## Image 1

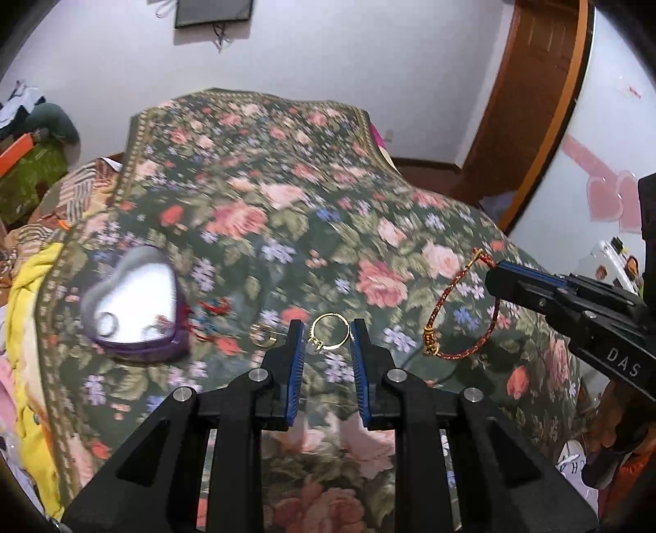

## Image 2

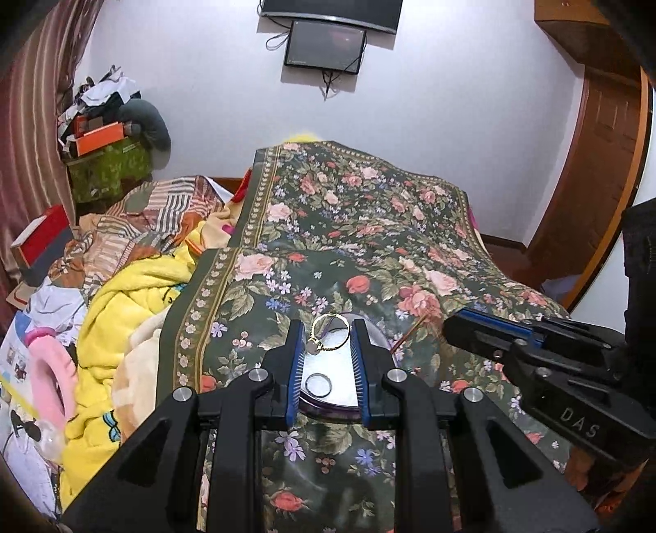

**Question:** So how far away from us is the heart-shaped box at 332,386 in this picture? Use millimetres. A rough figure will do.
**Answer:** Approximately 189 mm.

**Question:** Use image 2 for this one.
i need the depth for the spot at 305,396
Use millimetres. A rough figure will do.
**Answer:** Approximately 174 mm.

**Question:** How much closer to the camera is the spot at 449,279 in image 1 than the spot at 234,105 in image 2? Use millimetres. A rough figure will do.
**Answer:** 933 mm.

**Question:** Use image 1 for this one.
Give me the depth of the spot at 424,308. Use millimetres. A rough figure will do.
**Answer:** Approximately 217 mm.

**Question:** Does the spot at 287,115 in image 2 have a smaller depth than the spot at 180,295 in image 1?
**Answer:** No.

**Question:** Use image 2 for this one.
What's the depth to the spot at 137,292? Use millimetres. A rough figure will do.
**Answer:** Approximately 295 mm.

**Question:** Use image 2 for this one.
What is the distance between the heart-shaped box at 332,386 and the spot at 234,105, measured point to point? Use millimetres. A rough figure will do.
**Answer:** Approximately 1503 mm.

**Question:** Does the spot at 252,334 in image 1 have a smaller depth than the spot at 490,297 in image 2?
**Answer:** Yes.

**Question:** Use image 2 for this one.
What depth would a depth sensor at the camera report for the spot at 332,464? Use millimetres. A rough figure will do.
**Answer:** Approximately 148 mm.

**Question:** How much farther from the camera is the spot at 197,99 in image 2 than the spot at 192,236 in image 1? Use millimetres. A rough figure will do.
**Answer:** 870 mm.

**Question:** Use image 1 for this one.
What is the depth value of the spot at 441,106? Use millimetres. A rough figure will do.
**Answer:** Approximately 1559 mm.

